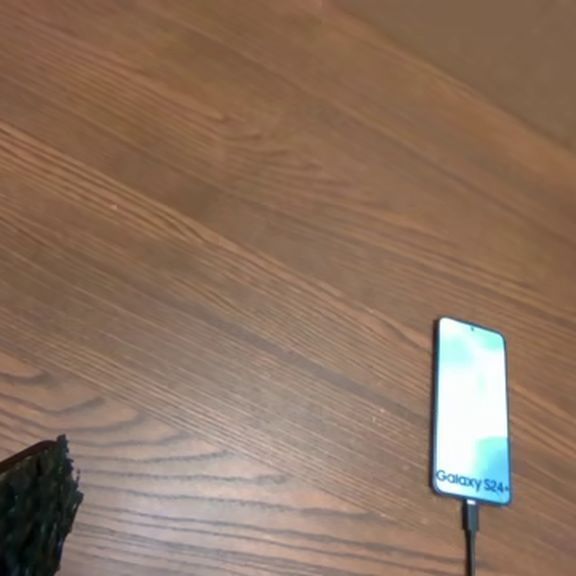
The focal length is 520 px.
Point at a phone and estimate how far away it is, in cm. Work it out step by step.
Pixel: (469, 402)
Opposite edges: (472, 325), (472, 498)
Span in pixels = 498 - 325 = 173 px
True span ≈ 15.2 cm
Depth = focal length × true span / span in pixels = 520 × 15.2 / 173 = 45.7 cm
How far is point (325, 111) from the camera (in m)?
0.55
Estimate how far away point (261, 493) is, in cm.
36.8
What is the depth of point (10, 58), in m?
0.43
